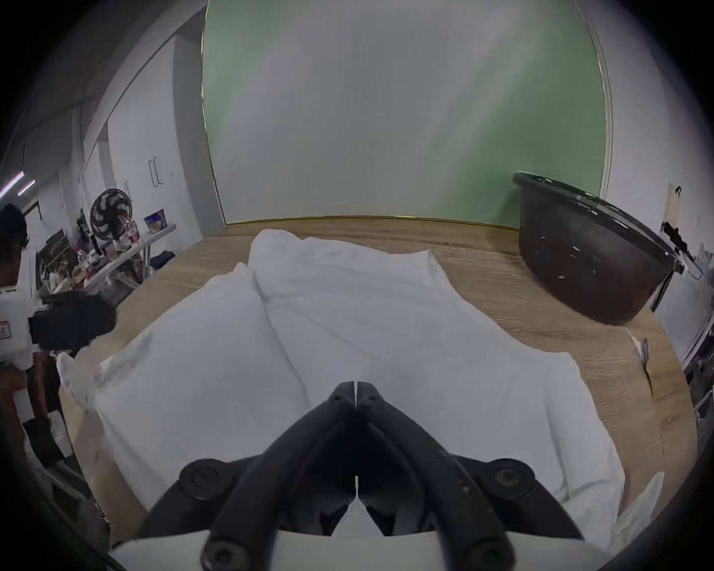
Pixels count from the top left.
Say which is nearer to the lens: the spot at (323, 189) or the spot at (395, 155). the spot at (395, 155)
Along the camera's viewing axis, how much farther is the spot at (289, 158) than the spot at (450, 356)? 29.9 cm
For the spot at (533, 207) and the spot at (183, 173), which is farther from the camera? the spot at (183, 173)
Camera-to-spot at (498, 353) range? 17.7 cm
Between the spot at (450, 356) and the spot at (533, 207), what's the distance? 26.9 cm
